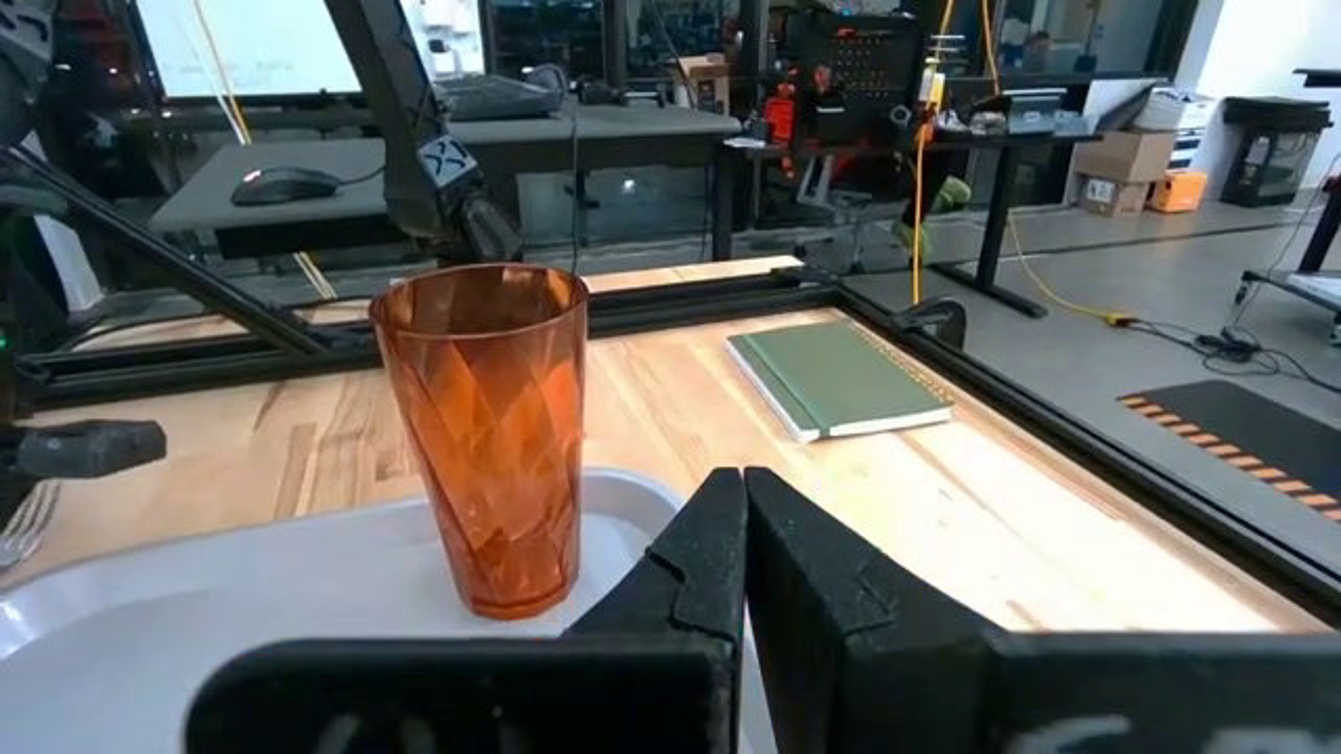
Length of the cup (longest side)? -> 166 mm
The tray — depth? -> 323 mm
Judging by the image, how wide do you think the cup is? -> 73 mm
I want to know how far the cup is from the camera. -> 327 mm
